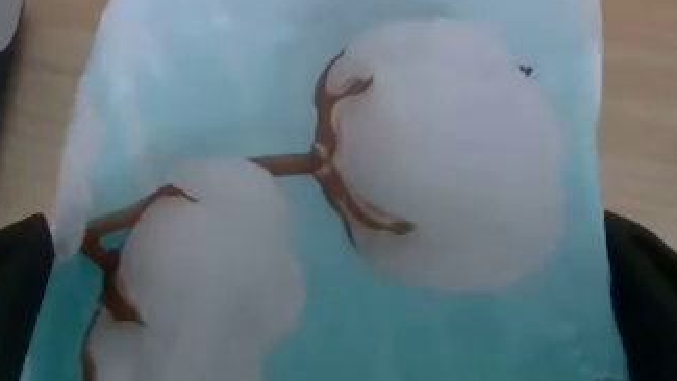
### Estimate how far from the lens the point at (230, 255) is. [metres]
0.105 m.

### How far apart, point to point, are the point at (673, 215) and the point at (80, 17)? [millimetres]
173 mm.

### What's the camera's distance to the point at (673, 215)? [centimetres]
18.8 cm.

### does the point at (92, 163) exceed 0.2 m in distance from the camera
No.

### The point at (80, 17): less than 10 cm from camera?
No.

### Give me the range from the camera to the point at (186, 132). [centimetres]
11.7 cm.

